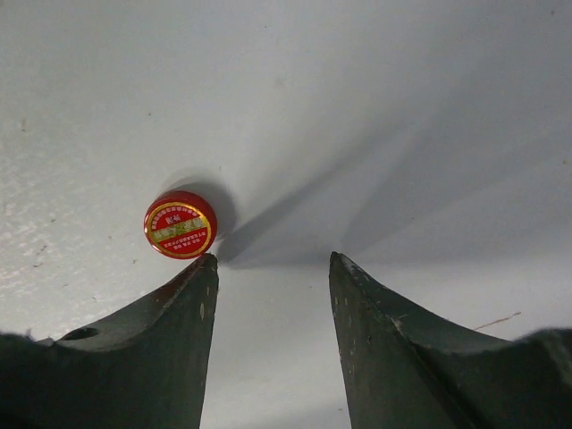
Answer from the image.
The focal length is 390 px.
is the surface at <207, 110> more distant from the lens than the surface at <98, 287>
no

is the surface at <299, 338> more distant from the lens than the surface at <197, 121>
yes

is the surface at <258, 387> more distant from the lens than the surface at <268, 69>
yes

I'm checking: the surface at <280, 50> further than 28cm from the camera?
no

how far between the surface at <258, 387> and the surface at <207, 110>
Report lengths in centimeters.
Around 13.8cm, point to point.

Calculate the distance from the surface at <268, 69> to the surface at <280, 50>. Report lengths in centimeters.
It comes to 0.6cm.

